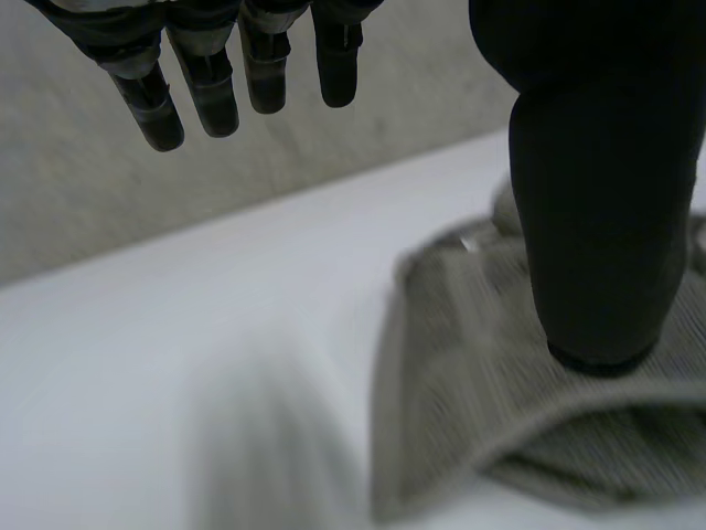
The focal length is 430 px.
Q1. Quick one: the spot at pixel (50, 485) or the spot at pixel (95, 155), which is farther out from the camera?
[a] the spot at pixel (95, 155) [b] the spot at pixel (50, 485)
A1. a

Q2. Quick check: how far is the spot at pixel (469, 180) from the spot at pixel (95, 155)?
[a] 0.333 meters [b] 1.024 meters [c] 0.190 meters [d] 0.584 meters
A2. d

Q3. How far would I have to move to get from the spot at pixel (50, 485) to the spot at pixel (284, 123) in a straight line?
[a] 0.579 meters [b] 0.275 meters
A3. a

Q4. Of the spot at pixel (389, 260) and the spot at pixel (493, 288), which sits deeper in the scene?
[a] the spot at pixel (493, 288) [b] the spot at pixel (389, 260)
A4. b

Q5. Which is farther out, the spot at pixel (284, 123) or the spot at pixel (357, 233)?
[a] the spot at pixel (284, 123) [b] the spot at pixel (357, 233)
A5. a

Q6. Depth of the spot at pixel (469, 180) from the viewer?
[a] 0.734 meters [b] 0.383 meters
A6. a

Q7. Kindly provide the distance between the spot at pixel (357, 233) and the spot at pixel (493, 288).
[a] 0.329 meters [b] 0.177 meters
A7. a

